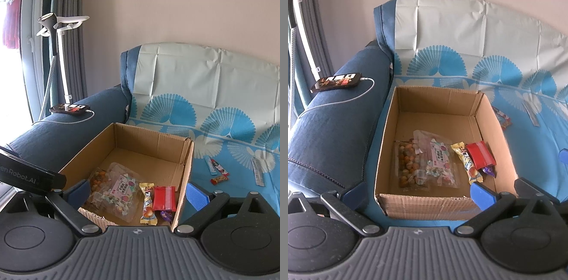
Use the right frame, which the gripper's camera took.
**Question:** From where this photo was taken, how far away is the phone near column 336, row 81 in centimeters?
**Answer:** 40

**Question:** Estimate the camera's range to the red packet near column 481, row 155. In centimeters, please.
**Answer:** 41

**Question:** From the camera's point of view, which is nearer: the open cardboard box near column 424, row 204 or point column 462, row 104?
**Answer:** open cardboard box near column 424, row 204

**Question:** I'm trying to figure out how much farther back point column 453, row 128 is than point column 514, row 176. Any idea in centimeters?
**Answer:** 21

